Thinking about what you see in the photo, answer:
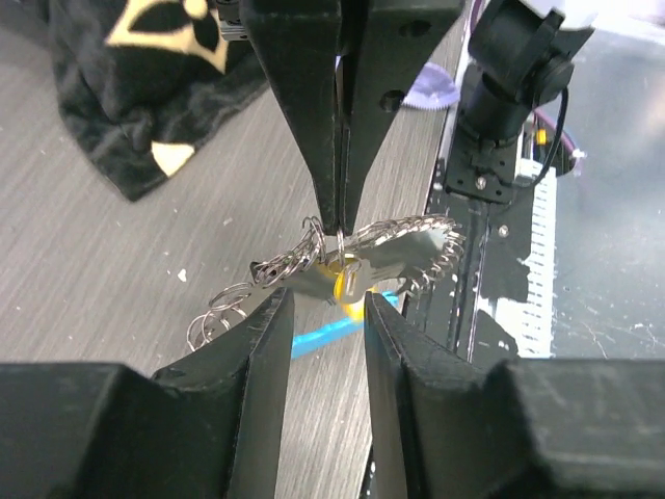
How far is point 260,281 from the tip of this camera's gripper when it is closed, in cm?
5.4

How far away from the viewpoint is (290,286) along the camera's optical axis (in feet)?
0.656

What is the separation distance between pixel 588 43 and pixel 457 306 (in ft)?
1.478

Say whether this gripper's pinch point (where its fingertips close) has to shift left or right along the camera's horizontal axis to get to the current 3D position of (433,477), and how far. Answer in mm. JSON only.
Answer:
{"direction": "right", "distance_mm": 17}

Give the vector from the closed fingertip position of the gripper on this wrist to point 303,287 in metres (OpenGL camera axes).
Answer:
(-0.012, -0.001, -0.058)

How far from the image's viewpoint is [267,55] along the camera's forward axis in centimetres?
10.3

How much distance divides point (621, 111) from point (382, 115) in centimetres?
50.8

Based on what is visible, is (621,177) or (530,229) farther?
(621,177)

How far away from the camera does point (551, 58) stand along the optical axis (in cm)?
33.1

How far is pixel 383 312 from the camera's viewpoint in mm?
116

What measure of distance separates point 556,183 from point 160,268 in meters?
0.407

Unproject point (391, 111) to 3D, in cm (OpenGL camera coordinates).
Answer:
(1.9, 4.5, -13.2)

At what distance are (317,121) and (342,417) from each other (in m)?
0.247

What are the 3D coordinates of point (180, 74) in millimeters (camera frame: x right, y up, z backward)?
(-152, 177, -405)

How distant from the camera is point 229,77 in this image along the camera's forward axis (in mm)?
447

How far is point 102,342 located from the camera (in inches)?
12.72

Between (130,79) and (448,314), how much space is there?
14.26 inches

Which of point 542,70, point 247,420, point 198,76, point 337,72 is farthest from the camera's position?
point 198,76

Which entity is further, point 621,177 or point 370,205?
point 621,177

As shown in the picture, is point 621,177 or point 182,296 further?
point 621,177

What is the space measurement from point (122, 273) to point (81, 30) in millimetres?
227

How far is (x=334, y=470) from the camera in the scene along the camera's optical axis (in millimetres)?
295

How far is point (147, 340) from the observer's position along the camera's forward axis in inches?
12.86

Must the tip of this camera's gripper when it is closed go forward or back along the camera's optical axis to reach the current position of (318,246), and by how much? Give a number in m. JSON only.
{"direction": "forward", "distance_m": 0.040}

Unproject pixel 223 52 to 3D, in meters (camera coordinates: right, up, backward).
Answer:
(-0.115, 0.211, -0.429)

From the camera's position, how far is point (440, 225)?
0.225 meters

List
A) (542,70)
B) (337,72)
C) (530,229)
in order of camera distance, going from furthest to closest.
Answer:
(530,229), (542,70), (337,72)
